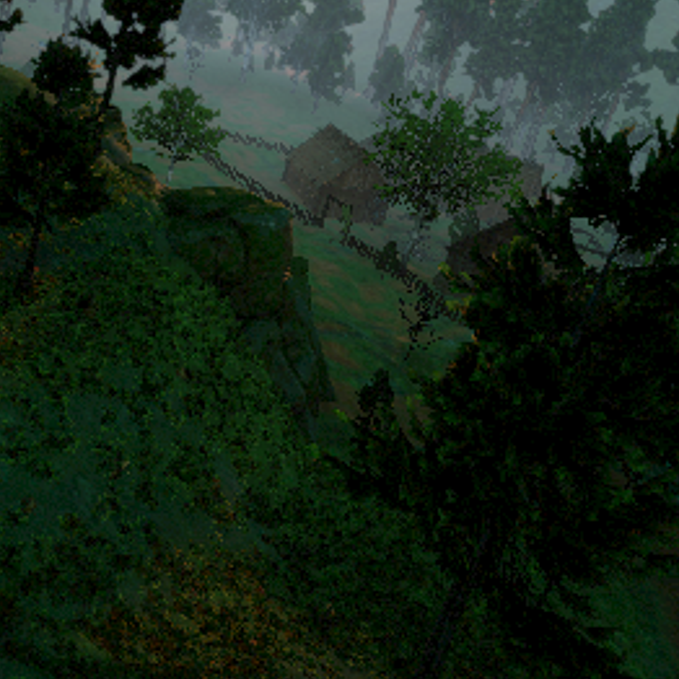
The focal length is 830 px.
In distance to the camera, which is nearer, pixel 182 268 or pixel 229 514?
pixel 229 514

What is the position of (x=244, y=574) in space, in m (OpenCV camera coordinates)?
(-3.28, 7.29, 27.84)

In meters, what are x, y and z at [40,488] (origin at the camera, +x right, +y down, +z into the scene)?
(-8.22, 4.02, 22.31)

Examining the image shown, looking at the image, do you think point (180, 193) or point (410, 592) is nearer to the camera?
point (410, 592)

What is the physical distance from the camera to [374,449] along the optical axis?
20671mm

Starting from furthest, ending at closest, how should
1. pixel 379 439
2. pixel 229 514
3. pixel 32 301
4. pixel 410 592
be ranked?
pixel 410 592 → pixel 229 514 → pixel 32 301 → pixel 379 439

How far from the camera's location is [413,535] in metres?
36.6

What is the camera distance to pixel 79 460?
24.2 metres

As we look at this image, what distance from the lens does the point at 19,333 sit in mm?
25441

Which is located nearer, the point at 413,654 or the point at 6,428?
the point at 6,428

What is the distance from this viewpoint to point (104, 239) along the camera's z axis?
1256 inches

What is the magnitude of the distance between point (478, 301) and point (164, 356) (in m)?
12.7

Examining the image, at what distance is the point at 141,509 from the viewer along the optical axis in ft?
82.9

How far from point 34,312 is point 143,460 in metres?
6.13

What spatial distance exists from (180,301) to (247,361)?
4553 mm

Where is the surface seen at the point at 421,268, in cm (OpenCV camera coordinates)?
(703, -715, 8111)

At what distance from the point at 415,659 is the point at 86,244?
59.0 ft

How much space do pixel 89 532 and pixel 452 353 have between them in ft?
152

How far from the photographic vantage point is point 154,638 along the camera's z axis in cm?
2148

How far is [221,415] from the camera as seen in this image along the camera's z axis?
106 ft

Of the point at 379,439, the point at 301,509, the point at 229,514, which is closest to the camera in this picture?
the point at 379,439

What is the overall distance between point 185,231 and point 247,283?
4141 mm

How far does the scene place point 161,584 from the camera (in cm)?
2399
